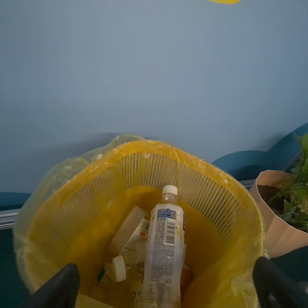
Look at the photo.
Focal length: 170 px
The left/right displacement of the bottle @ column 164, row 240 relative to the tool tip is 0.4 centimeters to the right.
The gripper's remaining advance to be level with the bottle @ column 164, row 240 is 11.6 centimeters.
